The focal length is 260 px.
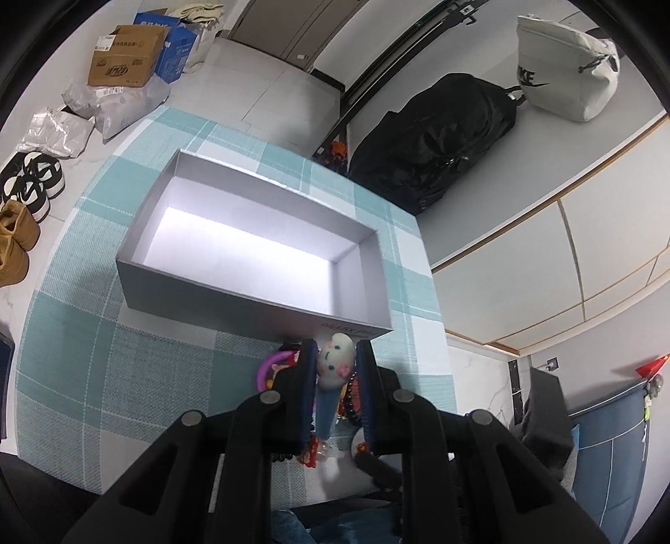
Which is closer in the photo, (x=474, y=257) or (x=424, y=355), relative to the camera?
(x=424, y=355)

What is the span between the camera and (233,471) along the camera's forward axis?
0.04 m

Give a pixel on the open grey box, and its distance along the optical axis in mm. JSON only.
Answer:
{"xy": [210, 289], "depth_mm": 117}

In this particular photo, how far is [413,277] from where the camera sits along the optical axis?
0.35 m

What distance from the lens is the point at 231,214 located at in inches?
7.75

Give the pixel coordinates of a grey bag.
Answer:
(565, 63)

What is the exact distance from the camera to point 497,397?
1244 mm

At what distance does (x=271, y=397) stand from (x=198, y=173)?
0.16 m

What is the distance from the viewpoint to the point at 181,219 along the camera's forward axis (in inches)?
7.19

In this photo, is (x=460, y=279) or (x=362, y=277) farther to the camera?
(x=460, y=279)

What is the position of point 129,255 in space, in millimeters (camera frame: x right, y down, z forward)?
(-113, -16, 109)

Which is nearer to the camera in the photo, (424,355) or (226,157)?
(226,157)

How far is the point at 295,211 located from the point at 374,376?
155 millimetres

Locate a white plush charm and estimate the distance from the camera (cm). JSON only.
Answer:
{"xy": [335, 361], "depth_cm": 10.5}

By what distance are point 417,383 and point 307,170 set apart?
0.974 feet

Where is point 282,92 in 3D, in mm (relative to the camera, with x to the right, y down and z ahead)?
(-333, -1233, 1287)

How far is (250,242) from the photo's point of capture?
21.6cm

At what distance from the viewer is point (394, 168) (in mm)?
515

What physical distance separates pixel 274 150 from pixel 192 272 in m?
0.21

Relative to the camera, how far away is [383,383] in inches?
3.39

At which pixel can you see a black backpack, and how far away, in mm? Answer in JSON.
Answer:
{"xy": [431, 142], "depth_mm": 435}
